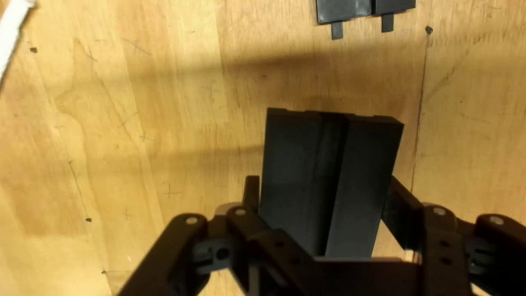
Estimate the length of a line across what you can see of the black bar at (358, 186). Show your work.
True size ≈ 2.4 cm
Edges: (338, 183), (386, 191)
Size in the image = sqrt((386 - 338)^2 + (191 - 183)^2) = 49 px
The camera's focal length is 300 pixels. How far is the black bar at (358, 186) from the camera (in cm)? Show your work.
Depth = focal length * true size / size in the image = 300 * 2.4 / 49 = 14.7 cm
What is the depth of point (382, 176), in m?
0.143
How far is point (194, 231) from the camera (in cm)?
10.6
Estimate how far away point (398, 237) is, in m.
0.139
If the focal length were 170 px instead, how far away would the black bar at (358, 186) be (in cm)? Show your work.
Depth = focal length * true size / size in the image = 170 * 2.4 / 49 = 8.3 cm
